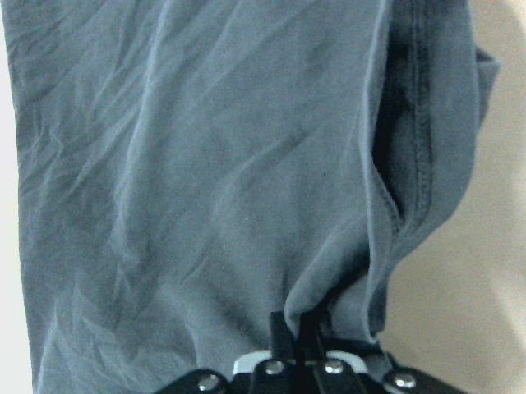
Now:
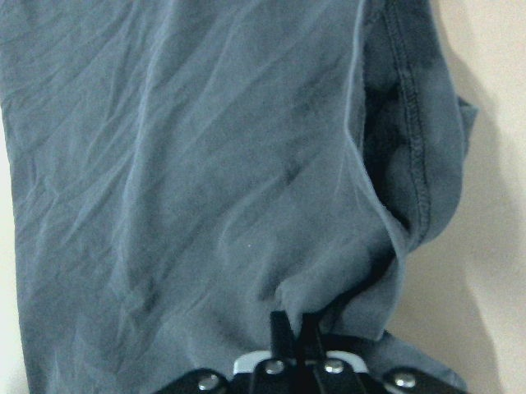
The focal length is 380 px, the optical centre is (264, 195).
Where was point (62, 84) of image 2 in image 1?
[70, 29]
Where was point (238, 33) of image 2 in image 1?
out of view
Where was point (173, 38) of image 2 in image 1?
out of view
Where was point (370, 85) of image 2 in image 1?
out of view
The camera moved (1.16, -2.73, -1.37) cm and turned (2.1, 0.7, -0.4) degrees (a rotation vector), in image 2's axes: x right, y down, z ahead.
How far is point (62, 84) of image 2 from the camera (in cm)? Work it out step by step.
Same point in image 1: (70, 29)
Lens distortion: small
With the camera's turn undone = (70, 29) rotated by (-2.1, -0.7, 0.4) degrees = (68, 43)
Parallax in y = 43 − 84 = -41 px
Pixels from centre = 43 − 195 = -152 px
Depth = (focal length × move down − pixels from centre × move ahead) ÷ parallax = (380 × (-2.73) − (-152) × (-1.37)) ÷ (-41) = (-1037.4 − 208.24) ÷ (-41) = -1245.64 ÷ (-41) = 30.4 cm
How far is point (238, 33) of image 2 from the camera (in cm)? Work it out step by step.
Same point in image 1: out of view, so can't triangulate
Depth by eye ≈ 21.6 cm
